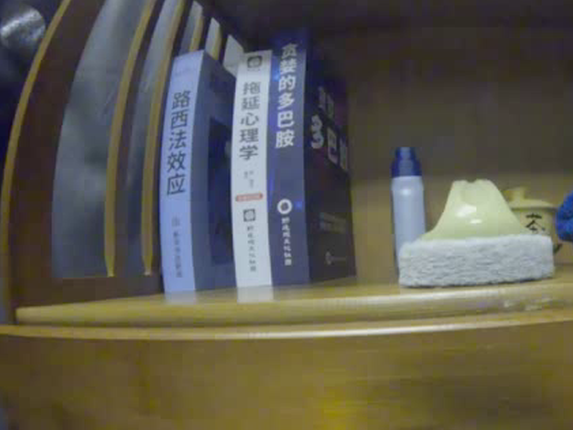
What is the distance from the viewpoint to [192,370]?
0.165 m

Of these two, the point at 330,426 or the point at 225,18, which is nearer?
the point at 330,426

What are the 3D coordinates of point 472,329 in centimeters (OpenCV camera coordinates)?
(6.0, 4.3, 13.1)

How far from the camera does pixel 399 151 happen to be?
1.375 ft

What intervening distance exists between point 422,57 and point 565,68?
0.595ft

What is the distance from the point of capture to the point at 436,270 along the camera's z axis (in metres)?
0.174

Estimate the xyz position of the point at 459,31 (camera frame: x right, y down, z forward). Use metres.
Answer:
(0.195, -0.282, 0.509)

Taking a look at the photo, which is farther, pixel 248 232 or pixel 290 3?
pixel 290 3

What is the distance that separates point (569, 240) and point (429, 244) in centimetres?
17.2

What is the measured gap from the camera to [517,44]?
1.580ft

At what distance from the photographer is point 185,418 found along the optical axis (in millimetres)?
165

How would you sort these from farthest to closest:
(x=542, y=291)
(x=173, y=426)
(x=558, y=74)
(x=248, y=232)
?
1. (x=558, y=74)
2. (x=248, y=232)
3. (x=173, y=426)
4. (x=542, y=291)

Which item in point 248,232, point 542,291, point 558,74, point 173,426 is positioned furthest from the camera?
point 558,74

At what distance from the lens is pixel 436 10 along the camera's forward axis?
478 mm

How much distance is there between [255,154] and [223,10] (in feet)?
0.831

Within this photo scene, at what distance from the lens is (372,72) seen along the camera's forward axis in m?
0.536

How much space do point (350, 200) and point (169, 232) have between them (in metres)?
0.225

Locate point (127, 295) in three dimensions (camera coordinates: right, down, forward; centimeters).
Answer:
(-12.6, 6.2, 32.3)

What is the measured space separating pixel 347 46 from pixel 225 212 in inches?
12.22

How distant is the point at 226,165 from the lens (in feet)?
1.389

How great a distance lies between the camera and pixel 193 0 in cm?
44.5

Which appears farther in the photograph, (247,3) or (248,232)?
(247,3)

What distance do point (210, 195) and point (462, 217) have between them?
0.258 m
